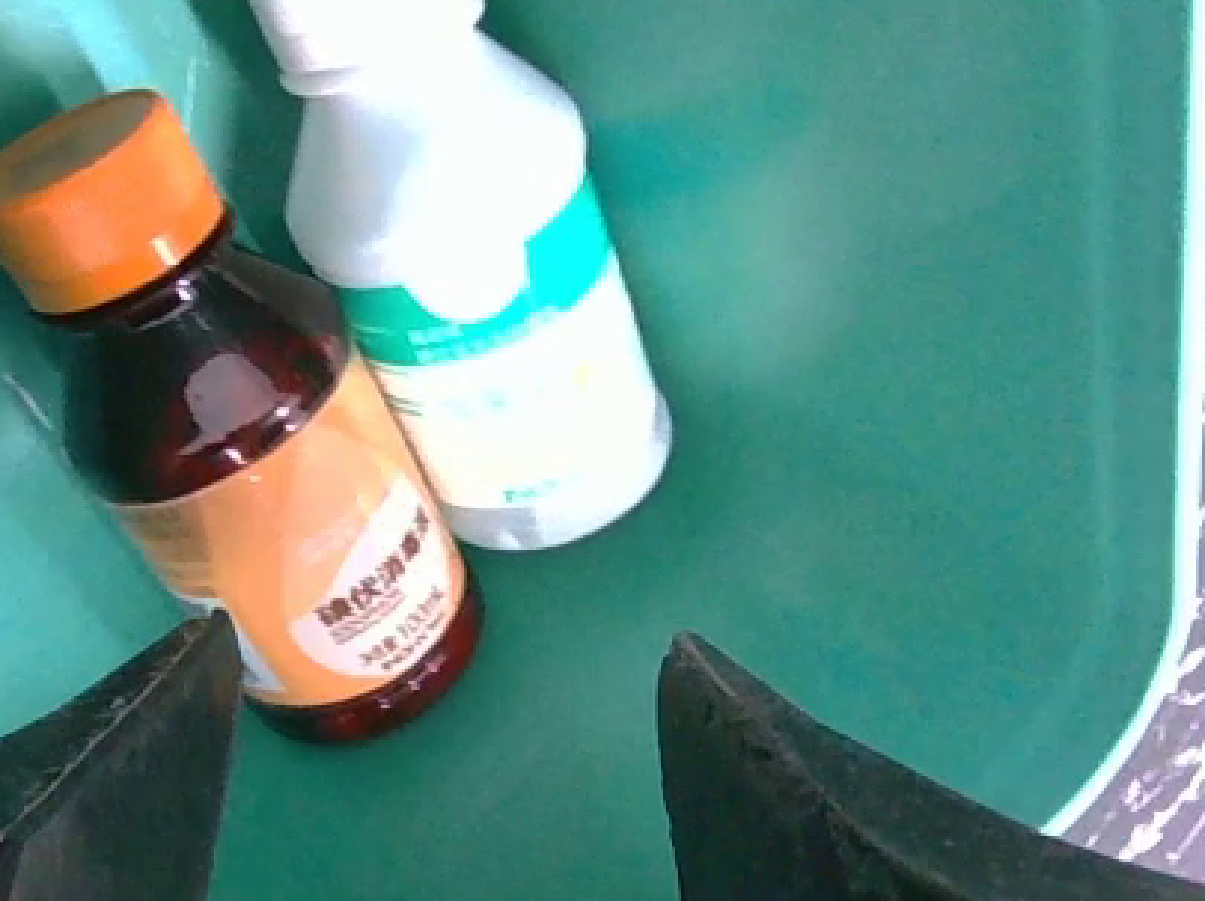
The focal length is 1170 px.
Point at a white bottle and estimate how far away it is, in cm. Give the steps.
Pixel: (447, 212)
Edges: (308, 258), (585, 166)
Apparent size = sqrt((585 - 308)^2 + (258 - 166)^2) = 292 px
Real size: about 4.1 cm
Depth = focal length * real size / apparent size = 1170 * 4.1 / 292 = 16.4 cm
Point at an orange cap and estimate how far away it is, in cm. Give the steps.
Pixel: (96, 203)
Edges: (2, 259), (191, 146)
Apparent size = sqrt((191 - 2)^2 + (259 - 146)^2) = 220 px
Real size: about 2.7 cm
Depth = focal length * real size / apparent size = 1170 * 2.7 / 220 = 14.4 cm
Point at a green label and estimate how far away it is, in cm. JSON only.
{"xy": [572, 251], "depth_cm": 16.5}
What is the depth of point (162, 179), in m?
0.14
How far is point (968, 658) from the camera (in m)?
0.16
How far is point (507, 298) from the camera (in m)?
0.16
